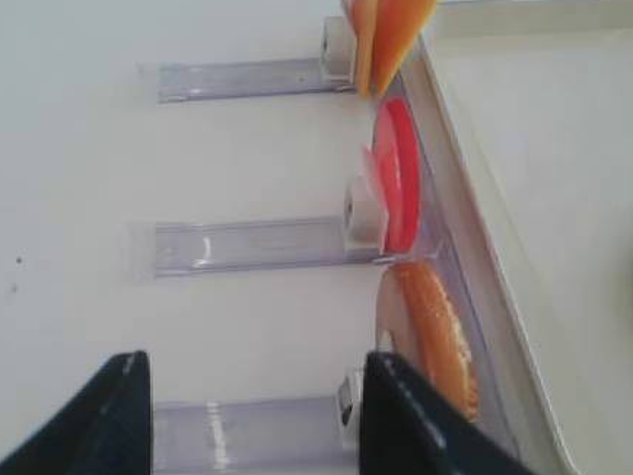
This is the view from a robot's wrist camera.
1. Looking at the image, how far left or right of the fingertips is the tray @ [578, 101]?
Right 22.0 centimeters.
2. How far away along the pointing direction is the tray @ [578, 101] from the gripper fingertips?
About 36.8 centimeters.
